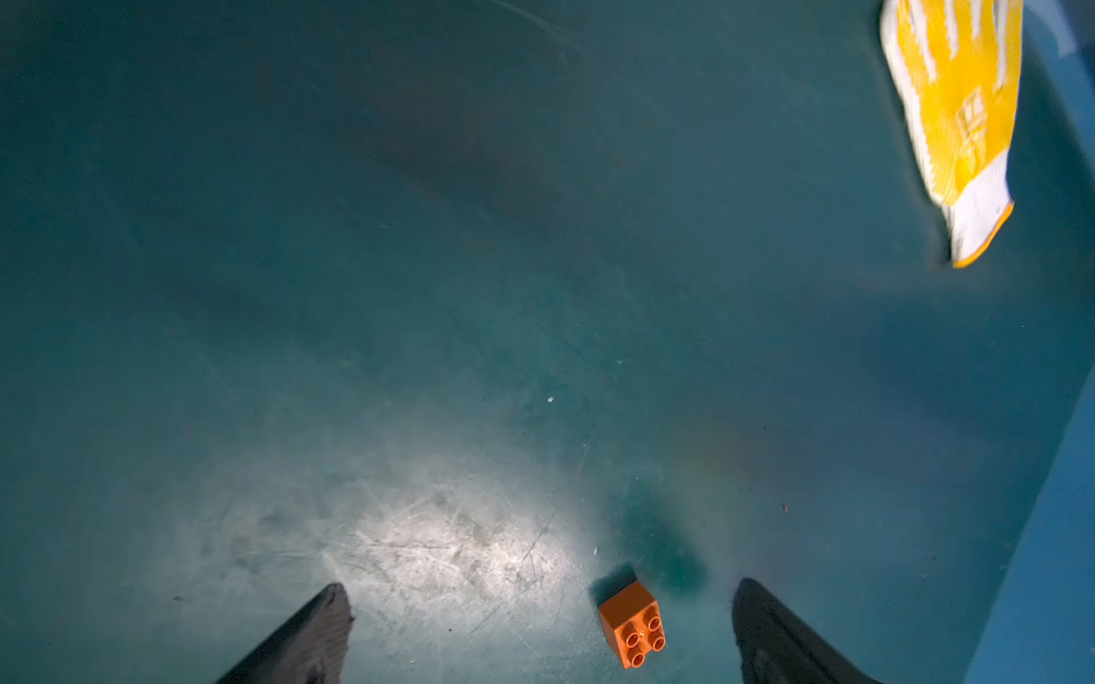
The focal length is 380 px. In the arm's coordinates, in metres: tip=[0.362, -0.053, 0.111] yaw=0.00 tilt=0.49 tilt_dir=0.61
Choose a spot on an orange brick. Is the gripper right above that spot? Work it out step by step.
Orange brick: at (632, 623)
Going straight down, the gripper lands at: (458, 434)
Error right in the picture: about 0.095 m
Error up in the picture: about -0.121 m
Picture right, in the arm's axes = (cos(yaw), sin(yaw)) = (cos(0.00), sin(0.00)) = (1.000, 0.000)
Picture up, in the arm's axes = (-sin(yaw), cos(yaw)) = (0.000, 1.000)
Move = error right * picture right + error up * picture up = 0.095 * (1.000, 0.000) + (-0.121) * (0.000, 1.000) = (0.095, -0.121) m
Target = tip + move = (0.362, -0.053) + (0.095, -0.121) = (0.457, -0.174) m
Length of the move = sqrt(0.095^2 + (-0.121)^2) = 0.154 m
Lined up (within 0.02 m)? 0.154 >= 0.02, so no
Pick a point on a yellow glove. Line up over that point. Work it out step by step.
Yellow glove: at (953, 118)
Going straight down, the gripper lands at: (458, 434)
Error right in the picture: about 0.347 m
Error up in the picture: about 0.171 m
Picture right, in the arm's axes = (cos(yaw), sin(yaw)) = (cos(0.00), sin(0.00)) = (1.000, 0.000)
Picture up, in the arm's axes = (-sin(yaw), cos(yaw)) = (0.000, 1.000)
Move = error right * picture right + error up * picture up = 0.347 * (1.000, 0.000) + 0.171 * (0.000, 1.000) = (0.347, 0.171) m
Target = tip + move = (0.362, -0.053) + (0.347, 0.171) = (0.709, 0.118) m
Length of the move = sqrt(0.347^2 + 0.171^2) = 0.387 m
Lined up before the move (within 0.02 m)? 0.387 >= 0.02, so no
